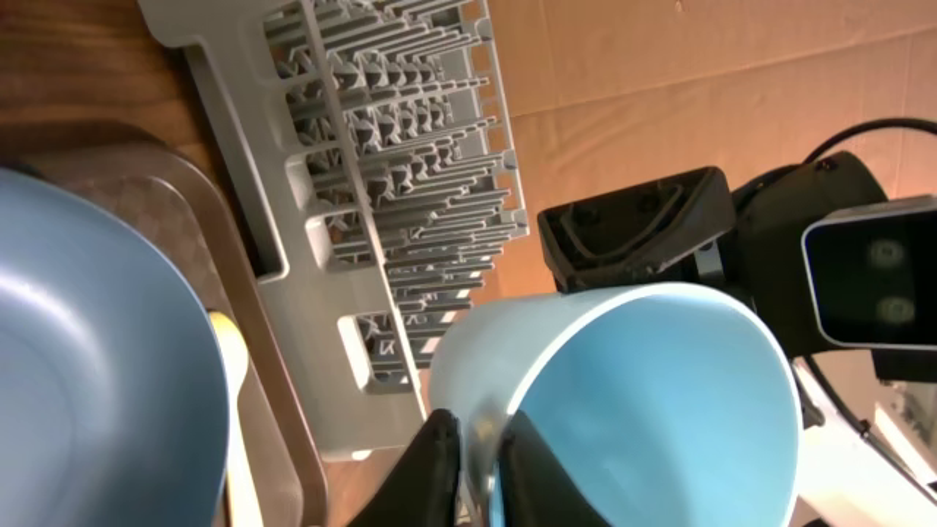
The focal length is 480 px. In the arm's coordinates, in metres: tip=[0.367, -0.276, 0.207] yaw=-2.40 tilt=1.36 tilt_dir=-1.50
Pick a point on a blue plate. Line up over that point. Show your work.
Blue plate: at (114, 395)
Going straight down, the gripper lands at: (467, 432)
Gap right in the image ≈ 0.067 m (as if seen from straight overhead; perspective puts the point's pixel left of the landing spot)
Gap up in the image ≈ 0.024 m
Image right, in the arm's axes = (cos(yaw), sin(yaw)) = (cos(-2.40), sin(-2.40)) = (-0.737, -0.675)
Image up, in the arm's axes = (-sin(yaw), cos(yaw)) = (0.675, -0.737)
Move = gap right * image right + gap up * image up = 0.067 * (-0.737, -0.675) + 0.024 * (0.675, -0.737) = (-0.033, -0.063) m
Target = tip + move = (0.367, -0.276) + (-0.033, -0.063) = (0.334, -0.339) m
Length of the move = sqrt((-0.033)^2 + (-0.063)^2) = 0.071 m
Already lined up (within 0.02 m)? 0.071 >= 0.02, so no
